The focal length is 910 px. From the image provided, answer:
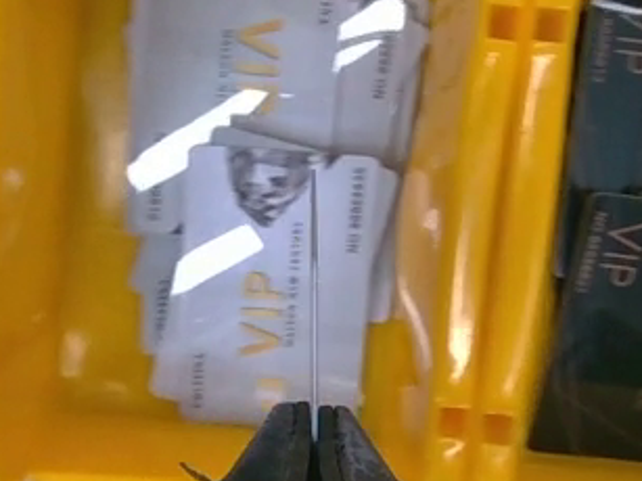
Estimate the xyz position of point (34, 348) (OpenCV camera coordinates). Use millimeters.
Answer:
(-77, 29, 242)

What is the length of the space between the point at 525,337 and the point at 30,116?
127 millimetres

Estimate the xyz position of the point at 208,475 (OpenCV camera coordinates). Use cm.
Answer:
(-3.1, 6.4, 24.3)

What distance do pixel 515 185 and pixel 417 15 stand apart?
82mm

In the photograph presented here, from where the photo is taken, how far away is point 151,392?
0.272 meters

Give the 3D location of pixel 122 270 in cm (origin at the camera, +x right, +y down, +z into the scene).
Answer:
(-5.8, 0.9, 26.7)

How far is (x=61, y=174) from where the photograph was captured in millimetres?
252

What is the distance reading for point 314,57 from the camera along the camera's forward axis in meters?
0.256

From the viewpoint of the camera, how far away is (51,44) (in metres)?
0.229

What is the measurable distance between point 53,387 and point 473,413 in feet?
0.422

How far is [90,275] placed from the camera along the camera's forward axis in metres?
0.267

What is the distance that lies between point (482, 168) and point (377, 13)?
0.259ft

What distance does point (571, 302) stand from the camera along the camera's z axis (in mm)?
264

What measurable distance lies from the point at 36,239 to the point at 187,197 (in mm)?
44

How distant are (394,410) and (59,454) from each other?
91 millimetres

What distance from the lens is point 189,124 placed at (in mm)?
256

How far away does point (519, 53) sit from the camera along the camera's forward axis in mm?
193

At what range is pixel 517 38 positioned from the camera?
0.193 m
